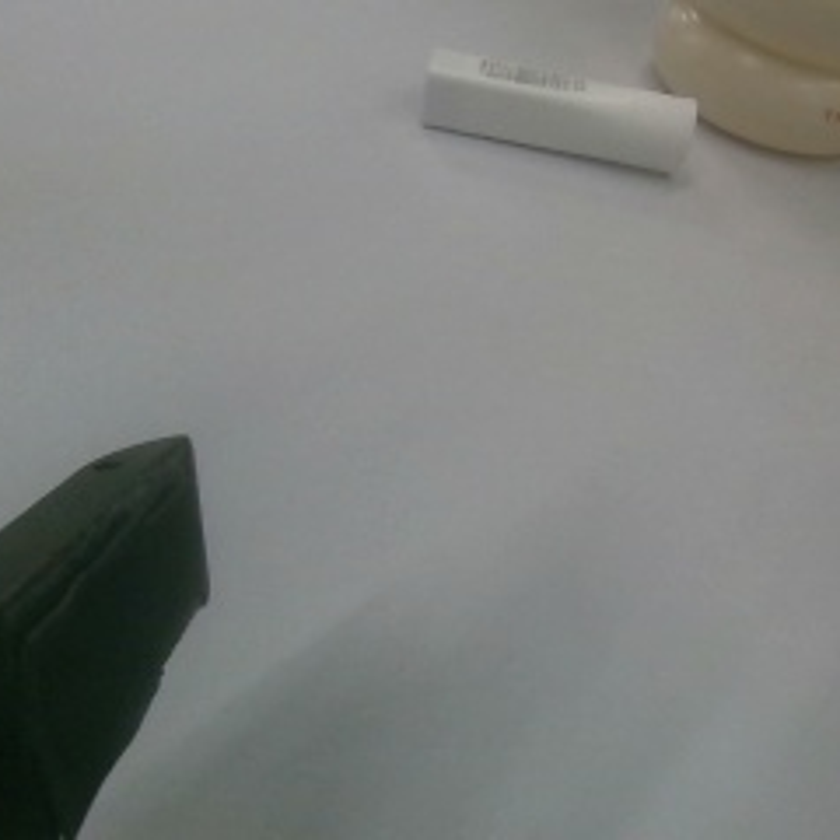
Q: I'd like to know the width of the white stick.
A: 24 millimetres
Q: length the white stick please
A: 87 millimetres
Q: Work out how far the pot seen at (x=813, y=78) is from the white stick seen at (x=558, y=106).
A: 93 millimetres
